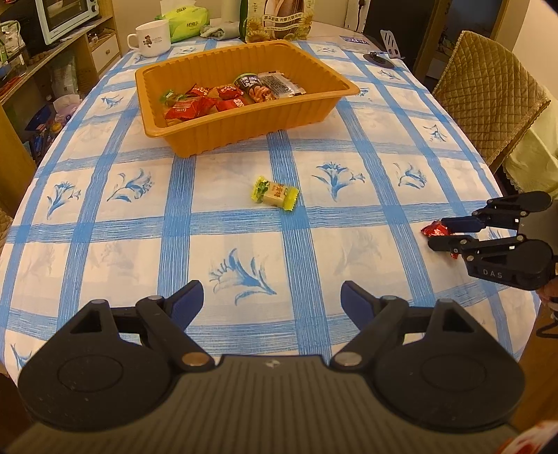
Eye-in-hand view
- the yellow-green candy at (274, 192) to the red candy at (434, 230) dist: 7.3 inches
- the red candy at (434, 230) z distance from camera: 10.0 inches
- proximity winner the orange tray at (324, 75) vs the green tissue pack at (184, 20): The orange tray
